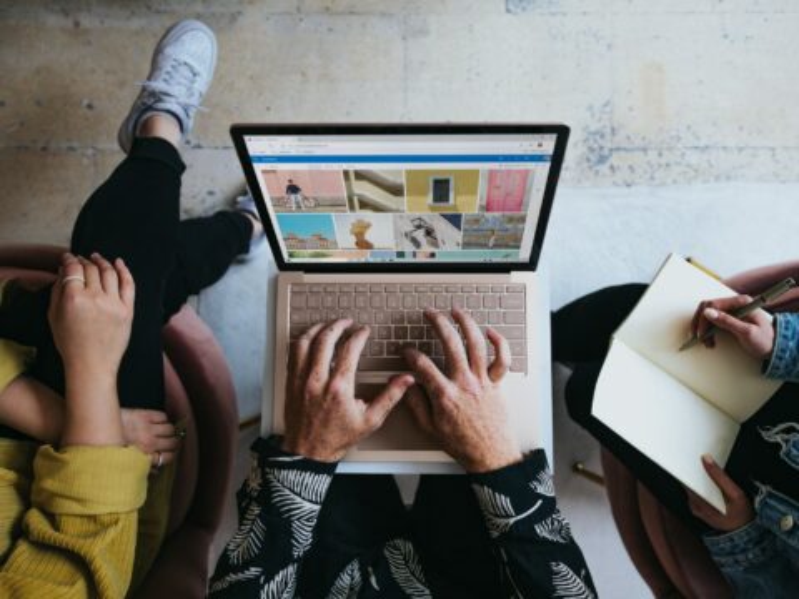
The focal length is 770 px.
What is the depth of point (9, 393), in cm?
81.1
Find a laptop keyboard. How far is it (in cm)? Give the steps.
Pixel: (408, 316)
Endpoints: (290, 310), (525, 321)
Apparent span = √((525 − 290)² + (321 − 310)²) = 235 px
True span ≈ 25.7 cm
Distance from the camera = focal length × true span / apparent span = 770 × 25.7 / 235 = 84.2 cm
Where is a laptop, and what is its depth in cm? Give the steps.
Pixel: (405, 253)
Endpoints: (345, 127), (525, 450)
Apparent span = √((525 − 345)² + (450 − 127)²) = 370 px
True span ≈ 38.1 cm
Distance from the camera = focal length × true span / apparent span = 770 × 38.1 / 370 = 79.3 cm
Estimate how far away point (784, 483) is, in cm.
80.0
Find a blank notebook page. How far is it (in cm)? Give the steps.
Pixel: (696, 361)
Endpoints: (650, 287), (754, 411)
Apparent span = √((754 − 650)² + (411 − 287)²) = 162 px
True span ≈ 18.3 cm
Distance from the camera = focal length × true span / apparent span = 770 × 18.3 / 162 = 87.0 cm
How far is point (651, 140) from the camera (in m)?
1.27
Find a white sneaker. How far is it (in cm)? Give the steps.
Pixel: (175, 79)
Endpoints: (127, 152), (207, 25)
Apparent span = √((207 − 127)² + (152 − 25)²) = 150 px
True span ≈ 22.5 cm
Distance from the camera = focal length × true span / apparent span = 770 × 22.5 / 150 = 115.5 cm
